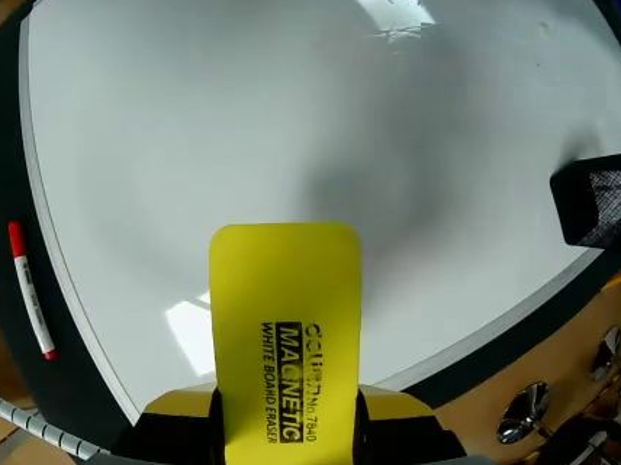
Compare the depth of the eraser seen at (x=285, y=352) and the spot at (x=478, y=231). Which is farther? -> the spot at (x=478, y=231)
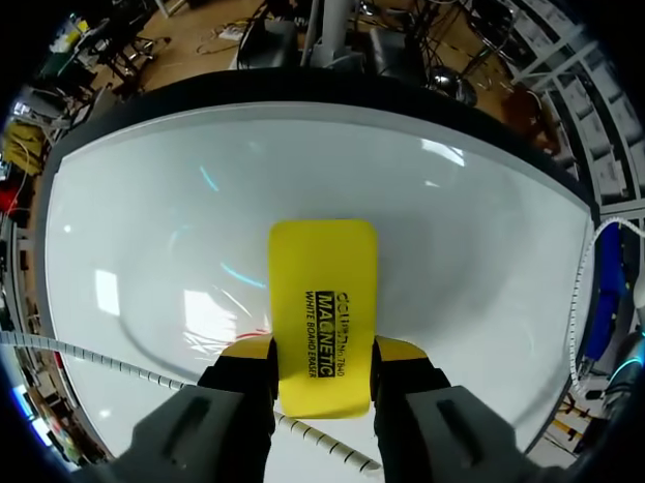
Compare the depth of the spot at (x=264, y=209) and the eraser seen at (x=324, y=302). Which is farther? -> the spot at (x=264, y=209)
